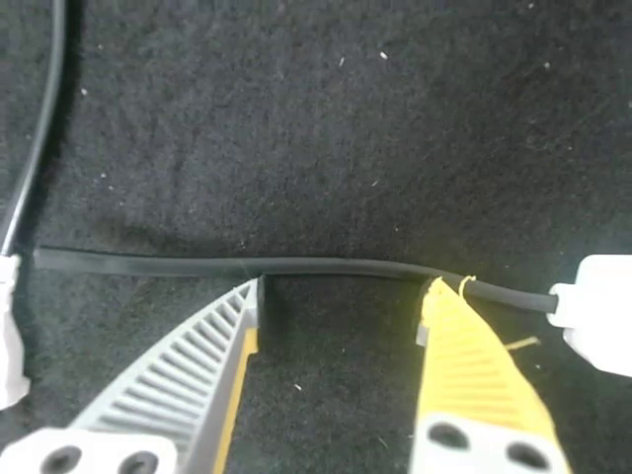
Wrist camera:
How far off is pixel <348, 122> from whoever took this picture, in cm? 11.4 cm
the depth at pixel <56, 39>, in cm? 10.5 cm
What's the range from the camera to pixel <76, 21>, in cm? 10.6 cm
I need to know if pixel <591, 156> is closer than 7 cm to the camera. no
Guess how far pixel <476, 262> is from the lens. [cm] 12.4 cm
